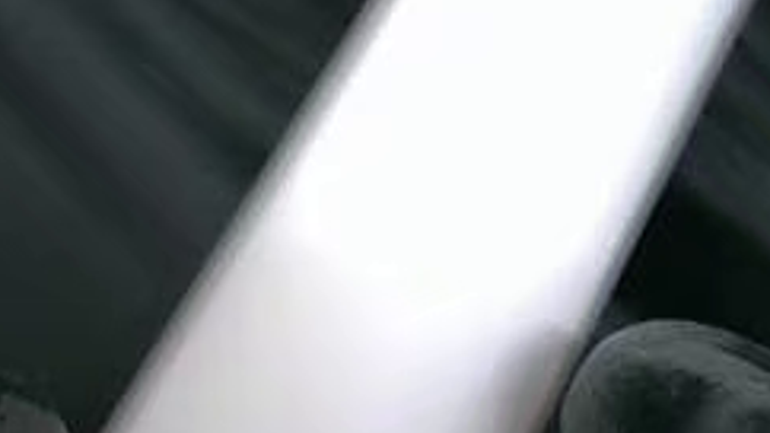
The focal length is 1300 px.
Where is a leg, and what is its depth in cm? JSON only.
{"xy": [443, 183], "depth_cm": 12.2}
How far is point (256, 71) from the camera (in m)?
0.162
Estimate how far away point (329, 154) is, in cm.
12.3
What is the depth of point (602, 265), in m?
0.123
